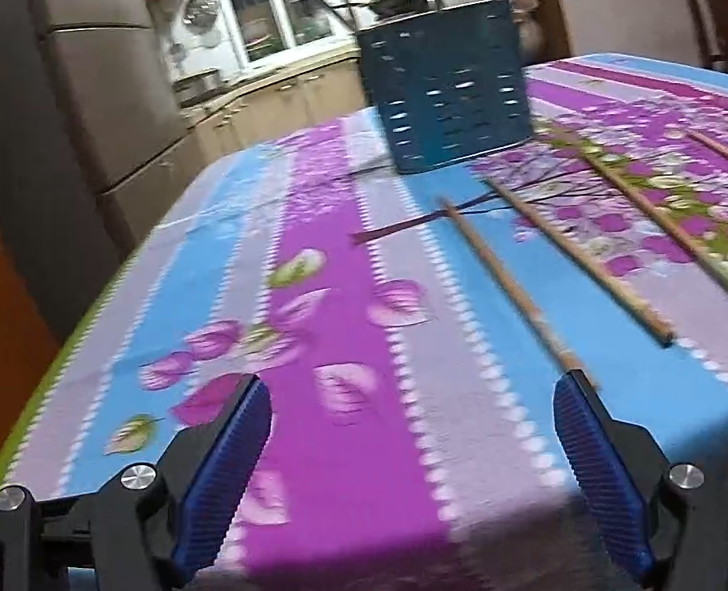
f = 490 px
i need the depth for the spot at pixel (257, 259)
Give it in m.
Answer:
Roughly 0.388 metres.
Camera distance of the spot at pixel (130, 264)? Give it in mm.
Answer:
Roughly 490 millimetres from the viewpoint.
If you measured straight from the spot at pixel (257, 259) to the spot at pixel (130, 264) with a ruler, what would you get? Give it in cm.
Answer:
About 19.8 centimetres.
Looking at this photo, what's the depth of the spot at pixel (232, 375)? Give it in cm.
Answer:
26.2 centimetres from the camera.
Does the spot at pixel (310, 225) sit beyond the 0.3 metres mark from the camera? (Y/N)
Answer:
Y
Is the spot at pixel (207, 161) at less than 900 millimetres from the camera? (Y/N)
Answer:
N
